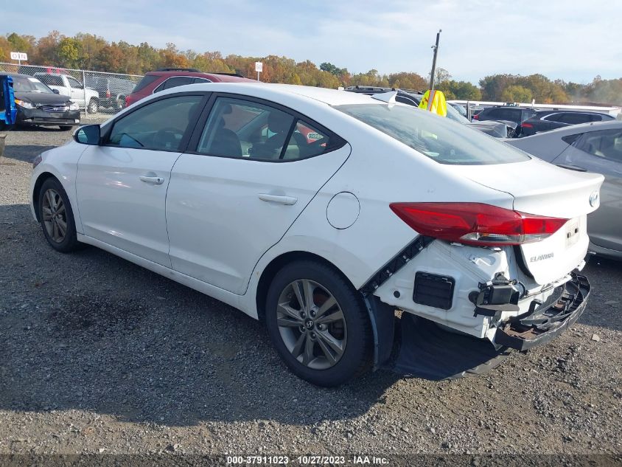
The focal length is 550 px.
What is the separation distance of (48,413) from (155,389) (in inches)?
22.1

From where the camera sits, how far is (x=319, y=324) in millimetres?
3133

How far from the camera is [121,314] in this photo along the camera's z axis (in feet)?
13.3

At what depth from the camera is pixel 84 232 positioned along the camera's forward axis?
474 cm

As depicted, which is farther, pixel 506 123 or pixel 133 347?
pixel 506 123

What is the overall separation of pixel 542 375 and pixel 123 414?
2565 mm

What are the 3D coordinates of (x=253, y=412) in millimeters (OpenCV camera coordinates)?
(-316, 980, 2994)

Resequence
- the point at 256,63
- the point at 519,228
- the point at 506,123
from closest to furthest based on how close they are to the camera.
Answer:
the point at 519,228, the point at 506,123, the point at 256,63

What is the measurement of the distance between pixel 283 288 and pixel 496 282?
1.24 metres

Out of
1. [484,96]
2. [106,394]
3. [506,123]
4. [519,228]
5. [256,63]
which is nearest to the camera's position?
[519,228]

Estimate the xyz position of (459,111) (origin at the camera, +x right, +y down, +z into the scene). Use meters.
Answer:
(4.10, -3.35, 15.10)

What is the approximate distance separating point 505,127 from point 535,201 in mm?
13340

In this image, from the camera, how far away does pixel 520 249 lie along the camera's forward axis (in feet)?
8.66

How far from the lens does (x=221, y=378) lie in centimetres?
331

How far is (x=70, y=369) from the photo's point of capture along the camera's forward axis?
10.8 feet

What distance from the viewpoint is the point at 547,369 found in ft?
11.8

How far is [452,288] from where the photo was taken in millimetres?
2587

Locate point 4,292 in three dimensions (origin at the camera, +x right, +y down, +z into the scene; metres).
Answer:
(-2.40, 0.46, 4.28)

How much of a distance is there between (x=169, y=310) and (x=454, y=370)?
7.45ft

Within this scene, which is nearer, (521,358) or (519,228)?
(519,228)

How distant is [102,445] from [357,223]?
65.6 inches

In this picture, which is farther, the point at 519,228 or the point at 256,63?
the point at 256,63

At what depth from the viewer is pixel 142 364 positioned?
3405 mm
